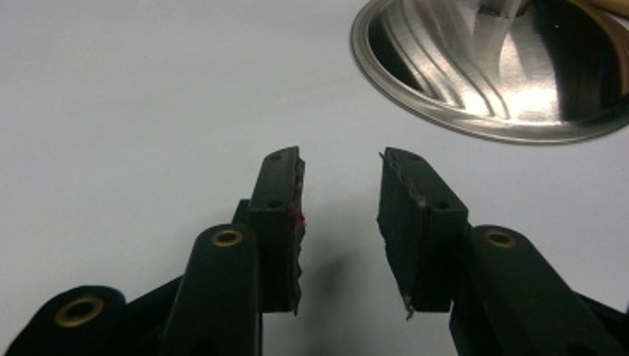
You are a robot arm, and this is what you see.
Compare the depth of the point at x=285, y=272 and the point at x=141, y=216. Which is farther?
the point at x=141, y=216

What depth does the camera see the point at x=336, y=86 at? [centimetres]
17.8 cm

Depth of the point at x=191, y=36 from the viewer? [centimetres]
20.6 cm

What's the camera depth reading for the point at x=410, y=201? [centimetres]
7.6 cm

Work out how far the point at x=95, y=41 is from the camera's viewpoint. [centimetres]
20.4 cm

Could you estimate how far the point at x=48, y=23 is from the camera? [centimetres]
21.7 cm

